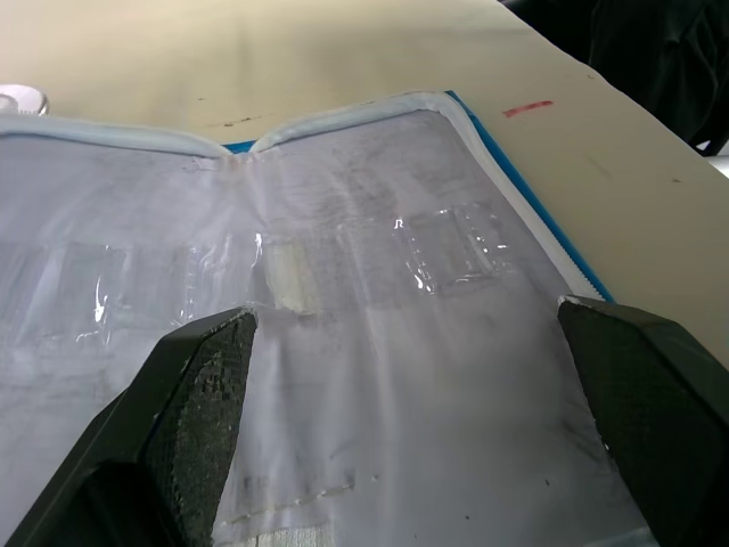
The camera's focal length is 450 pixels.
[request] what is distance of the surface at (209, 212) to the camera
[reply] 13 centimeters or so.
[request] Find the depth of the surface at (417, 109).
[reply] Close to 16 centimeters.
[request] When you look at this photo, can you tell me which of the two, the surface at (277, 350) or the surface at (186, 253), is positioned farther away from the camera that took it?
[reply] I think the surface at (186, 253).
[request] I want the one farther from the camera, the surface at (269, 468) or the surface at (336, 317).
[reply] The surface at (336, 317) is farther.
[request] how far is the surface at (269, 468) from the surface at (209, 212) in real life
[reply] It comes to 8 centimeters.
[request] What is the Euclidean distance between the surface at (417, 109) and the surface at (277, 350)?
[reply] They're about 10 centimeters apart.
